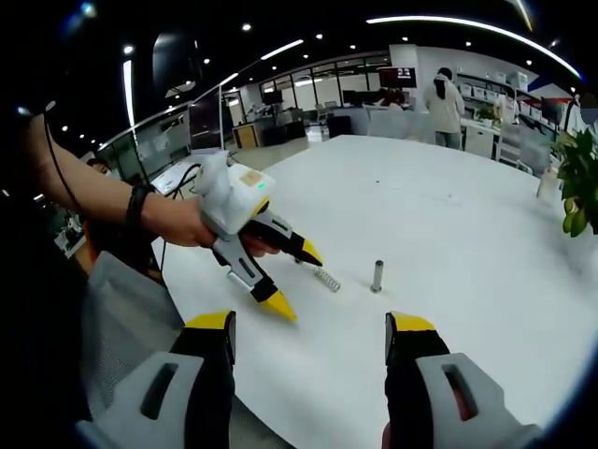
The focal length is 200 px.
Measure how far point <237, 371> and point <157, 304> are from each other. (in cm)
Around 22.6 cm.
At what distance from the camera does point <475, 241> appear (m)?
Around 0.290 m.
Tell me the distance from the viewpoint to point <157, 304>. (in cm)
Around 28.8 cm.
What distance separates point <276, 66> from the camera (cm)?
Around 456.7 cm.
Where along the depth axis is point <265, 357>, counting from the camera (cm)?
Around 21.6 cm.
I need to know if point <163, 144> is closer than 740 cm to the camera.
Yes.
